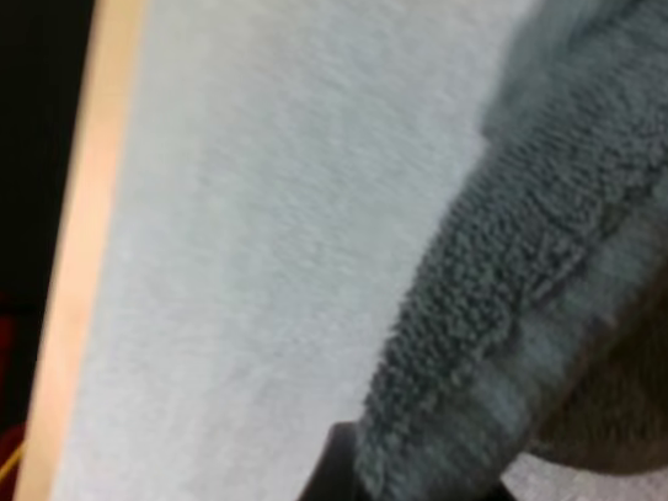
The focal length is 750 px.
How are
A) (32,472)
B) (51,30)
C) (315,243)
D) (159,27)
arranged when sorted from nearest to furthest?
(315,243), (159,27), (32,472), (51,30)

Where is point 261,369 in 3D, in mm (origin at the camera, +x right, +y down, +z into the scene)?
(-44, 72, 454)

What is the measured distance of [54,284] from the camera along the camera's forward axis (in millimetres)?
587

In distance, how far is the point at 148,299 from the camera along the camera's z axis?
0.52m

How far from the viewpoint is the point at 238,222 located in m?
0.46

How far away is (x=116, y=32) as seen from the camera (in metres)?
0.52

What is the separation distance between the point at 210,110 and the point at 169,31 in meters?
0.06

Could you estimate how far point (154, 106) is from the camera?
0.50 metres

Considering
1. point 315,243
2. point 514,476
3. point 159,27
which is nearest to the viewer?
point 514,476

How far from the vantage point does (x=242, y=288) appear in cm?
46.0

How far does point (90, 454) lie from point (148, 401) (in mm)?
84

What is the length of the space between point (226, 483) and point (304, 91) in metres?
0.25

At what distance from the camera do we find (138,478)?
532 mm

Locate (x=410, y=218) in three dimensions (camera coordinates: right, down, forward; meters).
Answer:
(0.039, -0.016, 0.383)

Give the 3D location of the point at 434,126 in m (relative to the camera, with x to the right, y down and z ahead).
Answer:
(0.050, -0.061, 0.371)

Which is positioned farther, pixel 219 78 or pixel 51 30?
pixel 51 30

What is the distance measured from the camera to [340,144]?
1.340ft

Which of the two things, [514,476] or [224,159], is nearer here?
[514,476]

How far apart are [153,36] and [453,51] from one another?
0.730ft

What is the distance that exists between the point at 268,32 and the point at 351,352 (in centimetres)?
18.8

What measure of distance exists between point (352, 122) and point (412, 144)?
0.04 m

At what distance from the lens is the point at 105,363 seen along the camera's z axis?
0.55 meters

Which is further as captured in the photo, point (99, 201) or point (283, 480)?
point (99, 201)
